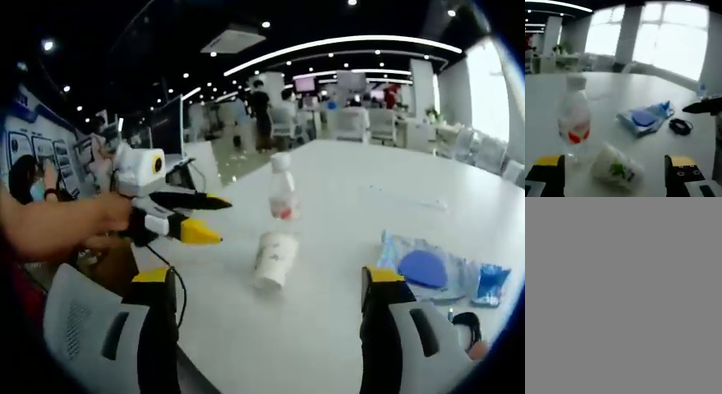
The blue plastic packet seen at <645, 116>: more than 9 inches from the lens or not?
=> Yes
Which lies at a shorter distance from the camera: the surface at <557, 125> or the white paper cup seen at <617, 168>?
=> The closer one is the white paper cup seen at <617, 168>.
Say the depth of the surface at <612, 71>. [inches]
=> 108.6 inches from the camera.
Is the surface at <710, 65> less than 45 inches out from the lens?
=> No
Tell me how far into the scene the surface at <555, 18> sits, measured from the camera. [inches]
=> Roughly 154.7 inches.
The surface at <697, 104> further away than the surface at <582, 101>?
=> Yes
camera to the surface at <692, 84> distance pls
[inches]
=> Estimated at 84.7 inches.
